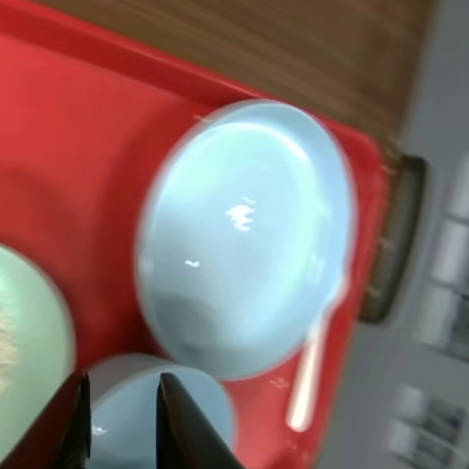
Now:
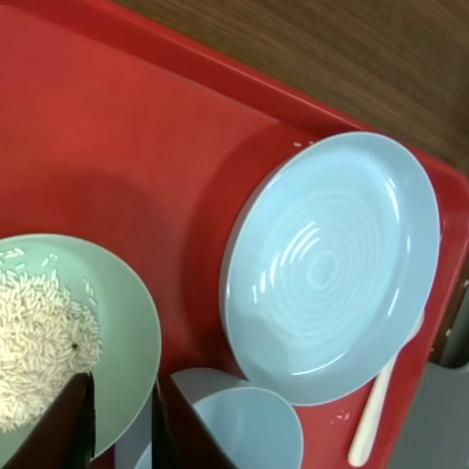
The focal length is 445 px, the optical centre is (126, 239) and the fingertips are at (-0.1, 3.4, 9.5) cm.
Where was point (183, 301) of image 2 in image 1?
[100, 288]
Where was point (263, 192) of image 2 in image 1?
[168, 170]
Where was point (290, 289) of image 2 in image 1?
[211, 266]
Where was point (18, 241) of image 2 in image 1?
out of view
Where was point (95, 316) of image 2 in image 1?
[6, 314]
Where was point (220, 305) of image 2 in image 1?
[137, 290]
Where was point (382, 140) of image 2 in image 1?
[286, 109]
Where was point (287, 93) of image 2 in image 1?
[182, 67]
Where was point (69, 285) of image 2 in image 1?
out of view
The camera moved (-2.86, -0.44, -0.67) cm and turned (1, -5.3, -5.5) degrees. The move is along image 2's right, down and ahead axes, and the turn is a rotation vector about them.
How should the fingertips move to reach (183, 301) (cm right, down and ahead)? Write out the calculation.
In image 1: (100, 288)
Lens distortion: small
Without the rotation = (100, 288) rotated by (-1, 5.3, 5.5) degrees = (136, 295)
Disparity in x = 136 - 183 = -47 px
Pixels from centre = 136 - 126 = 10 px
Depth = (focal length · move right - pixels from centre · move ahead) / disparity = (445 · (-2.86) - 10 · (-0.67)) / (-47) = (-1272.7 - (-6.7)) / (-47) = -1266 / (-47) = 26.9 cm
Right of the camera = (x - centre x) · depth / focal length = (183 - 126) · 26.9 / 445 = 3.4 cm
Down from the camera = (y - centre y) · depth / focal length = (301 - 239) · 26.9 / 445 = 3.7 cm
From the fingertips = (right, down, depth) - fingertips = (3.4, 3.7, 26.9) - (-0.1, 3.4, 9.5) = (3.5, 0.3, 17.4) cm
Would closing now pinch that exact spot? no
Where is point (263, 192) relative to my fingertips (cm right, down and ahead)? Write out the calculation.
In image 1: (168, 170)
Lens distortion: small
Without the rotation = (168, 170) rotated by (-1, 5.3, 5.5) degrees = (216, 183)
Disparity in x = 216 - 263 = -47 px
Pixels from centre = 216 - 126 = 90 px
Depth = (focal length · move right - pixels from centre · move ahead) / disparity = (445 · (-2.86) - 90 · (-0.67)) / (-47) = (-1272.7 - (-60.3)) / (-47) = -1212.4 / (-47) = 25.8 cm
Right of the camera = (x - centre x) · depth / focal length = (263 - 126) · 25.8 / 445 = 7.9 cm
Down from the camera = (y - centre y) · depth / focal length = (192 - 239) · 25.8 / 445 = -2.7 cm
From the fingertips = (right, down, depth) - fingertips = (7.9, -2.7, 25.8) - (-0.1, 3.4, 9.5) = (8.0, -6.1, 16.3) cm
Would closing now pinch that exact spot? no
